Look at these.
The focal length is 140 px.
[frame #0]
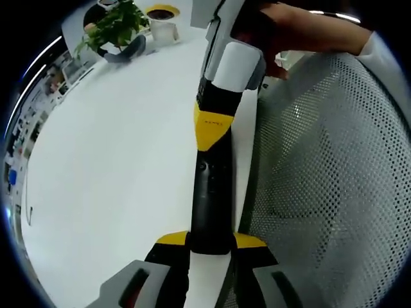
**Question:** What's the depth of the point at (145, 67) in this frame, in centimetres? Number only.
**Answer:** 27.5

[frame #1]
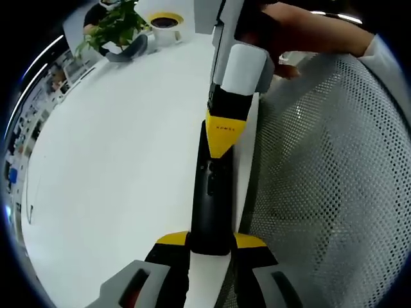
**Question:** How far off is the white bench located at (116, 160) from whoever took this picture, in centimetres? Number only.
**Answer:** 16.1

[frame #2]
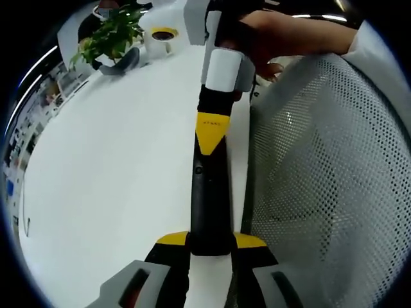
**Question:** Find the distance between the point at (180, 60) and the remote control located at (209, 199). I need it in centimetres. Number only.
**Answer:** 45.9

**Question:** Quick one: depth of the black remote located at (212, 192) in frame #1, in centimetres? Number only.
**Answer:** 12.5

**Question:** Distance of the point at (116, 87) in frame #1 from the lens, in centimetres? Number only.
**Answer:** 24.7

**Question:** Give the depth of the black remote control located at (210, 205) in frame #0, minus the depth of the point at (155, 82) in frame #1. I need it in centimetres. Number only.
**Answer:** -11.0

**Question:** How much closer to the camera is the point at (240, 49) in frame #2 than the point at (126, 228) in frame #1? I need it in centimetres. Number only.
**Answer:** 5.4

